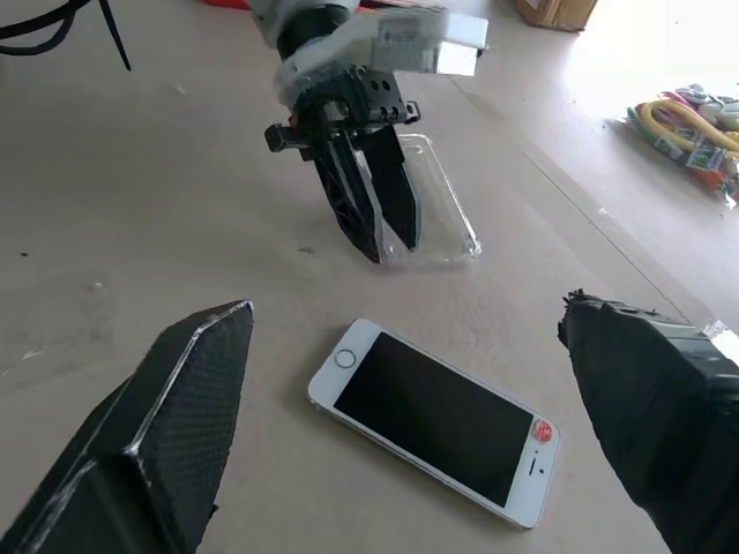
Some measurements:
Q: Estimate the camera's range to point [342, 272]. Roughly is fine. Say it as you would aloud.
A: twenty-seven centimetres
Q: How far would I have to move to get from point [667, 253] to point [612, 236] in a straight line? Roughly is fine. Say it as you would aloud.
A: four centimetres
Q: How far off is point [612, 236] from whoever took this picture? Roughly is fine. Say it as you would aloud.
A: thirty-three centimetres
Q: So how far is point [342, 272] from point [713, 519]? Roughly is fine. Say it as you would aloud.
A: twenty-two centimetres
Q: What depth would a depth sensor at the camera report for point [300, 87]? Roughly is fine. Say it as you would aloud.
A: twenty-four centimetres
